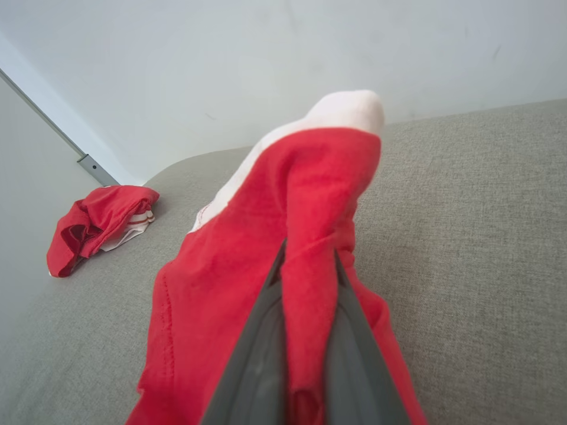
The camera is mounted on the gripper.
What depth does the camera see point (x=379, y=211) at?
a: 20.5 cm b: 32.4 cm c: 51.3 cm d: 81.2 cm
a
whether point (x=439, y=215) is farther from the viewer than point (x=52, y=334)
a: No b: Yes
a
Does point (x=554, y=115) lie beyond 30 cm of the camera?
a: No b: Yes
a
